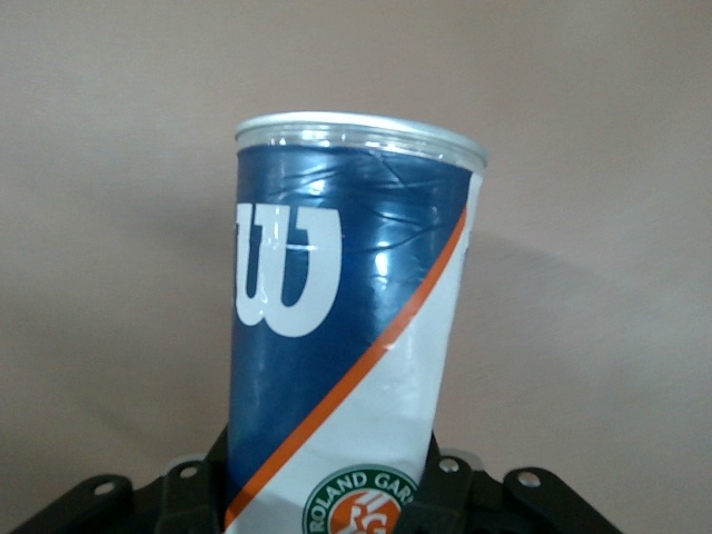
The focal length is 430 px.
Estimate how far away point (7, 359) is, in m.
0.272
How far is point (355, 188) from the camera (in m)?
0.084
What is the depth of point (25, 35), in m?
0.261
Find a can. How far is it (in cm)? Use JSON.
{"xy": [354, 217], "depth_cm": 8.5}
